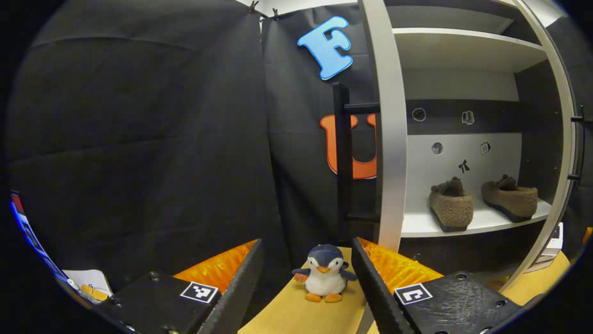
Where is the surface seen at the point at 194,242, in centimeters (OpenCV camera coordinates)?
(-35.3, 29.4, 59.5)

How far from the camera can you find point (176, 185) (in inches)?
21.93

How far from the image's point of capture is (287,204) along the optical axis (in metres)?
0.929

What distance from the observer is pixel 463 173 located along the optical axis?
1.553 ft

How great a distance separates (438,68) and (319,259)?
71.1cm

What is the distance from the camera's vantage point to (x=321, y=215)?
0.878 metres

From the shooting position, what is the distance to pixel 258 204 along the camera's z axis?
0.809 m

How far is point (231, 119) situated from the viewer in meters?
0.695

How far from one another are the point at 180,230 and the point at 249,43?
2.795 feet

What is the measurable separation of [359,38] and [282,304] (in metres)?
1.157

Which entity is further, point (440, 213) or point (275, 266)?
point (275, 266)

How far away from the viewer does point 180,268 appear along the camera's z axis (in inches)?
21.36

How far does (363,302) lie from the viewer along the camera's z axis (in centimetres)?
44.8

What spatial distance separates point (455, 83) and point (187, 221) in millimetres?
981

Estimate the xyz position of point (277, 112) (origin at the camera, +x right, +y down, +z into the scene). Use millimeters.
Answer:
(-81, -255, 815)

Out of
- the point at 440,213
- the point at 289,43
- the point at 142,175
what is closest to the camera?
the point at 440,213

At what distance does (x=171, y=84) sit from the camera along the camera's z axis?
505 mm

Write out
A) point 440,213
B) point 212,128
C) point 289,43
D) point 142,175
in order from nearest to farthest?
1. point 440,213
2. point 142,175
3. point 212,128
4. point 289,43

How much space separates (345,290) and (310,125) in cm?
70.7

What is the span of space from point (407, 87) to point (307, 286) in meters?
0.730

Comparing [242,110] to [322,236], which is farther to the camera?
[322,236]

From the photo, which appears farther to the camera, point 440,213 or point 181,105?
point 181,105

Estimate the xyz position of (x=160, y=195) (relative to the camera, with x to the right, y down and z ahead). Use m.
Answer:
(-0.414, 0.105, 0.517)
